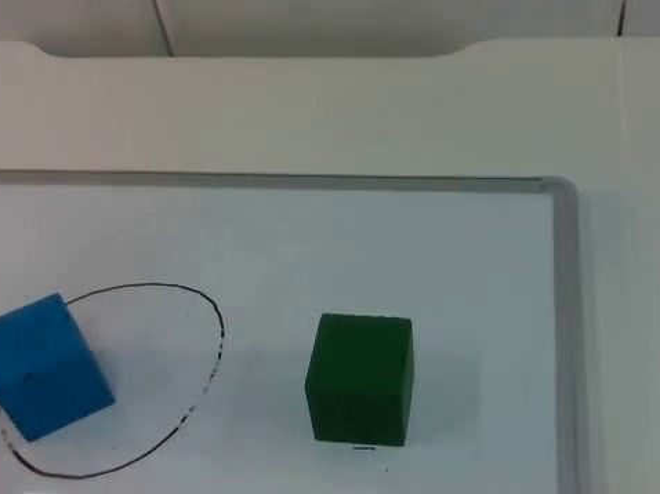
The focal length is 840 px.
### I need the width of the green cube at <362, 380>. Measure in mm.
52 mm

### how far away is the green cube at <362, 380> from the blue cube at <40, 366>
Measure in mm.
165 mm

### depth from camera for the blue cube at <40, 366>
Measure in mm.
430 mm

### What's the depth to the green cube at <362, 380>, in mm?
412 mm

